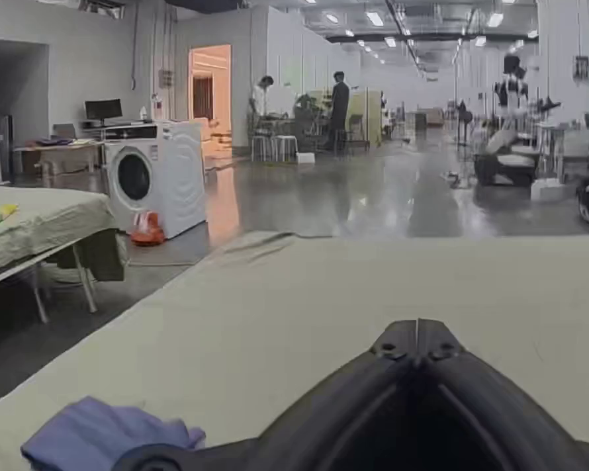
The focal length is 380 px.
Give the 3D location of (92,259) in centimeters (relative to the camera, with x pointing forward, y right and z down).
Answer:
(184.4, -106.0, 16.2)

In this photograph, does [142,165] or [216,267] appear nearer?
[216,267]

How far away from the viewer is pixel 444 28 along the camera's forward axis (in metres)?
7.080

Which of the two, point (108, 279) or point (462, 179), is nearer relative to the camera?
point (108, 279)

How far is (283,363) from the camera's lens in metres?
0.643

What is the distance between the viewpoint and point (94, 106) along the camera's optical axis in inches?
257.09

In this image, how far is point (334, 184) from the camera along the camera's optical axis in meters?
4.599

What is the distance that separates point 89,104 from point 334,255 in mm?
7193

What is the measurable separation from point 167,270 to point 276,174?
346.3 centimetres

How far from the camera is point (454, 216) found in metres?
2.954

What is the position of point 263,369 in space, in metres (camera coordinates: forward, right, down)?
(0.634, -0.063, 0.228)

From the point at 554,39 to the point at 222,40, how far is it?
256.75 inches

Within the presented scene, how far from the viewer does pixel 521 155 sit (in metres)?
3.829

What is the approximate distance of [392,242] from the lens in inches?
46.43

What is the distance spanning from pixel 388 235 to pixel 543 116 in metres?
2.580

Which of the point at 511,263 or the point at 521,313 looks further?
the point at 511,263

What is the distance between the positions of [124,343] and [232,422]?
32.8 cm

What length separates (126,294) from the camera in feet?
6.433

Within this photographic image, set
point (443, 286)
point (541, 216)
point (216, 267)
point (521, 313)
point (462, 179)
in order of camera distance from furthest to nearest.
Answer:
1. point (462, 179)
2. point (541, 216)
3. point (216, 267)
4. point (443, 286)
5. point (521, 313)

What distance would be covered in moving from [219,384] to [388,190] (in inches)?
146.55

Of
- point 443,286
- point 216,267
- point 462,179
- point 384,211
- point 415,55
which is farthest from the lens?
point 415,55

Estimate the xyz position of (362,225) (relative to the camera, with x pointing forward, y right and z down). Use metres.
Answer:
(2.979, 0.537, -0.079)

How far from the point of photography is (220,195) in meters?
4.376
